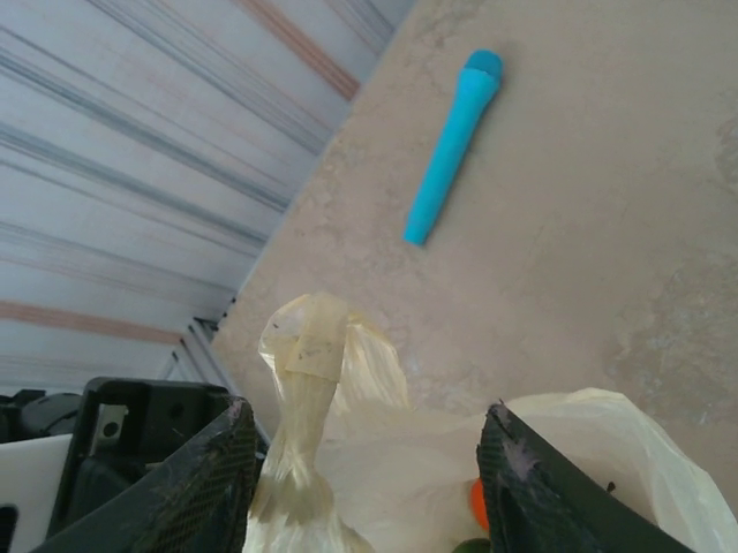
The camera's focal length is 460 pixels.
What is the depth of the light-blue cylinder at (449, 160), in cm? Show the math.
True size ≈ 23.0 cm
Edges: (419, 244), (489, 52)
Size in pixels = sqrt((489 - 419)^2 + (244 - 52)^2) = 204 px
Distance from the camera = focal length * true size / size in pixels = 460 * 23.0 / 204 = 51.9 cm
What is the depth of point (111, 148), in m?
0.588
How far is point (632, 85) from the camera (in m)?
0.442
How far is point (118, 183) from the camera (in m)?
0.615
